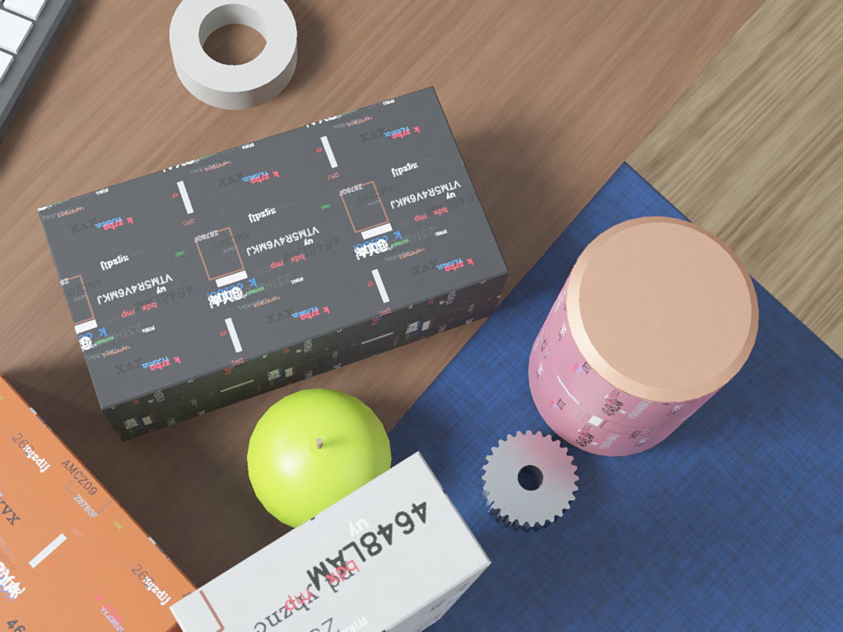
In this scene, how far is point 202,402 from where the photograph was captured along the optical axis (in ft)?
1.955

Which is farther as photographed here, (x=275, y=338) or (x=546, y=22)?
(x=546, y=22)

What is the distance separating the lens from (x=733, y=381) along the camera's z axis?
2.092 feet

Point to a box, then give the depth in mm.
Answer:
(273, 262), 573 mm

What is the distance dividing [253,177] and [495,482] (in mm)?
164

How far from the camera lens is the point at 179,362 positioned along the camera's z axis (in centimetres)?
55.8

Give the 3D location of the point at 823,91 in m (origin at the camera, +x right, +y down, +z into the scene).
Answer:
(0.423, -0.236, 1.478)

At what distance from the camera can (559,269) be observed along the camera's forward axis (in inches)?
25.51

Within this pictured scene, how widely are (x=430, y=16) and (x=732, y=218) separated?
81.1 cm

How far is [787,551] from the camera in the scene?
61.6 cm

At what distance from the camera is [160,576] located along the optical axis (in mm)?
516

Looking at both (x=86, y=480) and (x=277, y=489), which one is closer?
(x=86, y=480)

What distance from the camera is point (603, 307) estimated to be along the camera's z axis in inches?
20.76

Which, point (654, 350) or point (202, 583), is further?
point (202, 583)

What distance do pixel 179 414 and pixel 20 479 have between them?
3.60 inches

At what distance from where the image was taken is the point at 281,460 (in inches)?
22.02

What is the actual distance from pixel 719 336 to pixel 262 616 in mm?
214

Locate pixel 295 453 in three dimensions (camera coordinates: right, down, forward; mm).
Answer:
(-50, 54, 558)
